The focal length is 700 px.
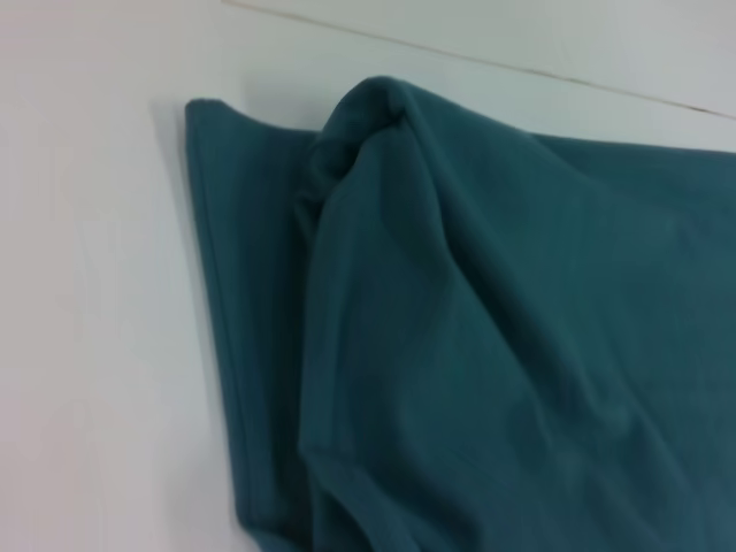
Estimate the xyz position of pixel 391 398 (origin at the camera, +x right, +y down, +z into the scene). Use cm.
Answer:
(1.0, 3.6, 21.5)

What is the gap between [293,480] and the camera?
0.209m

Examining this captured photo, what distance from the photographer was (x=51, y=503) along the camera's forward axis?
182 millimetres

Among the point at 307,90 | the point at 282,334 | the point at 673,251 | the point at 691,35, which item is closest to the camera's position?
the point at 282,334

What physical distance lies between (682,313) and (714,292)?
3.4 cm

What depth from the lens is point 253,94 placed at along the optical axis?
0.932 feet

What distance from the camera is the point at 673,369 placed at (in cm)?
30.8

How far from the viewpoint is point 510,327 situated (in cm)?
26.0

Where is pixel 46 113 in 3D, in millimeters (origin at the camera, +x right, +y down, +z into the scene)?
(-105, -56, 238)

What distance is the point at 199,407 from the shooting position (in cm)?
21.1

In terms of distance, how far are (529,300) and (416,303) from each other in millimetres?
58

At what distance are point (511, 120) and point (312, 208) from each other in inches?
5.91

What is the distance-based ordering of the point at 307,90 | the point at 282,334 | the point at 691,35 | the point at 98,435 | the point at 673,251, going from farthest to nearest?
the point at 691,35 > the point at 673,251 > the point at 307,90 > the point at 282,334 > the point at 98,435

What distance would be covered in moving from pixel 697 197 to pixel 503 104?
124 mm

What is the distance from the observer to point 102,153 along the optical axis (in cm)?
24.0

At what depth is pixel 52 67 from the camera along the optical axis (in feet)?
0.814

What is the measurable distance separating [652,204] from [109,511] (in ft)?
0.981

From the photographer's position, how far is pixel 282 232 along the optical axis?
250 millimetres

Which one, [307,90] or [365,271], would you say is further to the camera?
[307,90]

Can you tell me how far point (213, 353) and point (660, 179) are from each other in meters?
0.273

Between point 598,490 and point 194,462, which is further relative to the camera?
point 598,490

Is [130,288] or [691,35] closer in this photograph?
[130,288]

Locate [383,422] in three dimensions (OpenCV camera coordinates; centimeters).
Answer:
(0.7, 4.3, 21.3)
